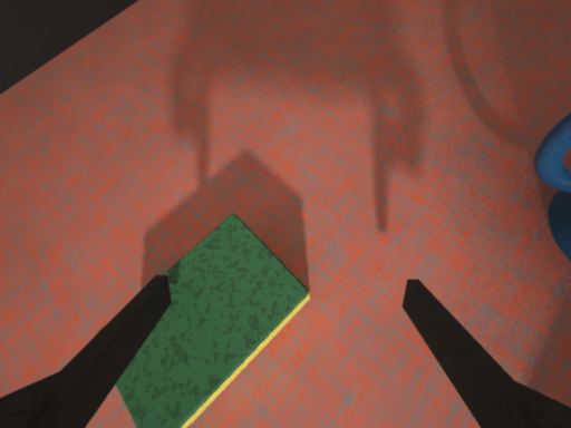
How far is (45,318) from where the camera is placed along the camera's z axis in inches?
6.30

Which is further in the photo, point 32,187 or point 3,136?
point 3,136

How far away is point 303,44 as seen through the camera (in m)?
0.233

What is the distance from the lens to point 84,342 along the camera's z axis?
0.151 meters

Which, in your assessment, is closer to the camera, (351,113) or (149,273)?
(149,273)

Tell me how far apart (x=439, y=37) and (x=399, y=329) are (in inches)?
9.53

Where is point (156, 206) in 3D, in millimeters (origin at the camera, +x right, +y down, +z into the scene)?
(-96, -5, 183)

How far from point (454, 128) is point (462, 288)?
0.112 metres

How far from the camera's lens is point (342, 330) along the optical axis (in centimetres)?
13.5

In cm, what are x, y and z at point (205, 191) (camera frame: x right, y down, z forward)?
(-5.9, -1.7, 18.3)

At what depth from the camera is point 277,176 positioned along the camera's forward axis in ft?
0.589

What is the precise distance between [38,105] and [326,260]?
32.4 cm

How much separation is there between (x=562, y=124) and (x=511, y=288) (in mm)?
84

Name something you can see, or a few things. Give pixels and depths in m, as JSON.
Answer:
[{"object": "sponge", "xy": [210, 326], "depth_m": 0.114}]

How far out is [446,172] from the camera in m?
0.164

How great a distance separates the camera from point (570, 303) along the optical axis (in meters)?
0.127

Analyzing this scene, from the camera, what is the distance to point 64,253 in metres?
0.177

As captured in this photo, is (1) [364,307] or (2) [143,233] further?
(2) [143,233]
